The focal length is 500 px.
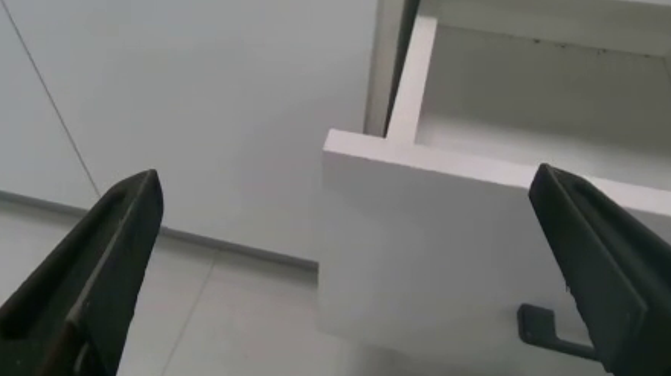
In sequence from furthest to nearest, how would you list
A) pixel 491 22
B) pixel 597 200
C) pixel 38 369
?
pixel 491 22 > pixel 597 200 > pixel 38 369

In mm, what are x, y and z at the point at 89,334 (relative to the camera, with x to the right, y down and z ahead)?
(-43, 25, 83)

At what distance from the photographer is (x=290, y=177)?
1.784 ft

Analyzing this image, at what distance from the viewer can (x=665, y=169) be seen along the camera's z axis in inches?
19.51

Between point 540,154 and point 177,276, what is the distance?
531 mm

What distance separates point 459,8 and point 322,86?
278 mm

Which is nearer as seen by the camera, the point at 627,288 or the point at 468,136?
the point at 627,288

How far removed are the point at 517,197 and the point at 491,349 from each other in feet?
0.490

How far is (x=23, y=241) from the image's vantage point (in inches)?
30.53

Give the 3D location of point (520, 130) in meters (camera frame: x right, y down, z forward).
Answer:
(0.187, -0.059, 0.518)

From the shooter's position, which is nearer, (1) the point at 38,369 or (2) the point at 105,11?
(1) the point at 38,369

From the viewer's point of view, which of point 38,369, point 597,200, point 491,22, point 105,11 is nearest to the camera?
point 38,369

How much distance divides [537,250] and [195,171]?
40.7 cm

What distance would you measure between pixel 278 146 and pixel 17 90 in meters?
0.304

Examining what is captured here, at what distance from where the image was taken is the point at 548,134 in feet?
1.692

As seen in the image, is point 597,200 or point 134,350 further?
point 134,350

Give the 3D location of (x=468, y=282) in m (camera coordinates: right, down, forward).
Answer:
(0.080, 0.057, 0.302)

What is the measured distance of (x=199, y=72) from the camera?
466 millimetres

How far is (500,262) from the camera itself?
0.931ft

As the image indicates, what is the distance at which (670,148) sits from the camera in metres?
0.518

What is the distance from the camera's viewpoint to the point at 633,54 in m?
0.623

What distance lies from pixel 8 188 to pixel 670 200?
77.8 cm

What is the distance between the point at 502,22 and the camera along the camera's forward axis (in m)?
0.629
